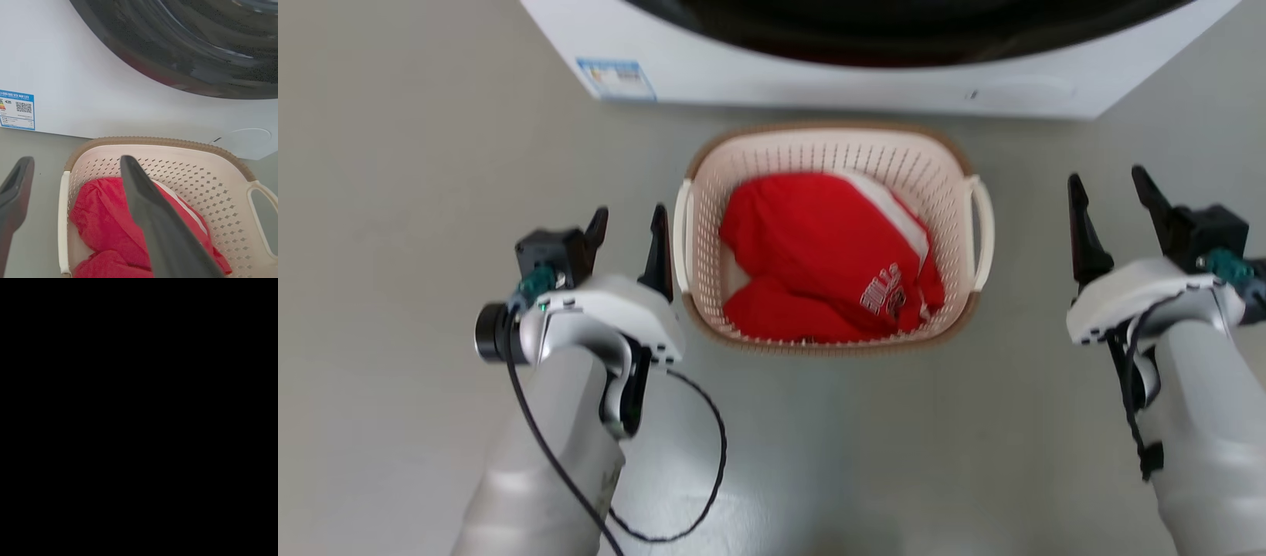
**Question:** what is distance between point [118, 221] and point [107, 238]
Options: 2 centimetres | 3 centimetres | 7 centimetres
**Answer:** 3 centimetres

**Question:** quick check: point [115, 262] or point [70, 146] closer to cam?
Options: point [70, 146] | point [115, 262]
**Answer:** point [115, 262]

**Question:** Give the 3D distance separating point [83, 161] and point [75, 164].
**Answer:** 3 centimetres

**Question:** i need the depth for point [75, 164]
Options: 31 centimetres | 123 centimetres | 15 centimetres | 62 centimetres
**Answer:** 31 centimetres

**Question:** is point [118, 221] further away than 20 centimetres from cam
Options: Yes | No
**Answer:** Yes

